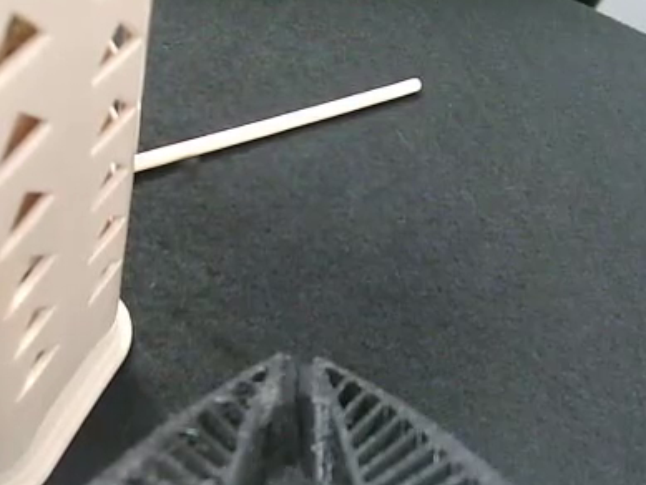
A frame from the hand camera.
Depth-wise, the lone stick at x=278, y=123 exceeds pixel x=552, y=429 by 0.053 m.
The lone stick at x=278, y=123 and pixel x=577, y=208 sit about 0.123 m from each other.
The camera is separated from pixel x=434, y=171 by 0.289 m.
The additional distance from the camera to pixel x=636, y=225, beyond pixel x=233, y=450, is 0.192 m.
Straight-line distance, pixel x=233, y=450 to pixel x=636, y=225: 0.240 m.
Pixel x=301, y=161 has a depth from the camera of 0.274 m.
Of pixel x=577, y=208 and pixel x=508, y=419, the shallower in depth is pixel x=508, y=419.
